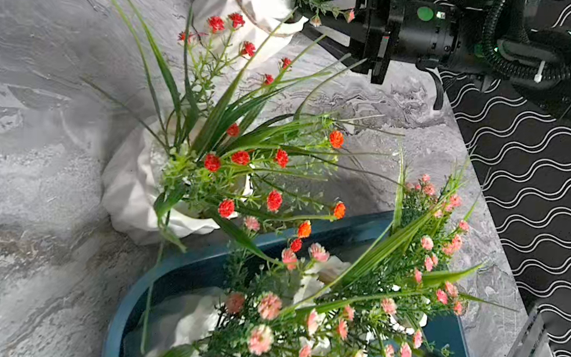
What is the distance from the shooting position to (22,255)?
27.2 cm

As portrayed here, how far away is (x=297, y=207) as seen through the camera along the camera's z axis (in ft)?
0.77

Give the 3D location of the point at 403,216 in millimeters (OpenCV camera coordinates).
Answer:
(97, 28, 308)

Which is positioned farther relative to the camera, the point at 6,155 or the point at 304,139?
the point at 6,155

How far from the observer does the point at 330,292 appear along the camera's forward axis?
0.804 ft

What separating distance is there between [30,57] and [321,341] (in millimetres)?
276

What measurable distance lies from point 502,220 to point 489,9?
487mm

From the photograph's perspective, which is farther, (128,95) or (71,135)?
(128,95)

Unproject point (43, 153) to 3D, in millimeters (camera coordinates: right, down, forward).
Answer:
(-166, -17, 291)

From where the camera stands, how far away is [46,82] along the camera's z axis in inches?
11.91

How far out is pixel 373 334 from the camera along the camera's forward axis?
241 millimetres

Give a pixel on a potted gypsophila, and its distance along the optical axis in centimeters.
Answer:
[133, 197], 26.5 centimeters

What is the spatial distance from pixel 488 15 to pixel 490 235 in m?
0.43

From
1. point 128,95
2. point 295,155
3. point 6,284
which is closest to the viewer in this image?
point 295,155

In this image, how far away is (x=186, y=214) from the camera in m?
0.25

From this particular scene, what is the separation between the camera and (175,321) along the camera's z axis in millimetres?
246

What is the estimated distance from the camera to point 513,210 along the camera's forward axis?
687mm

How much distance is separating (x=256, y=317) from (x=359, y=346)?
64 mm
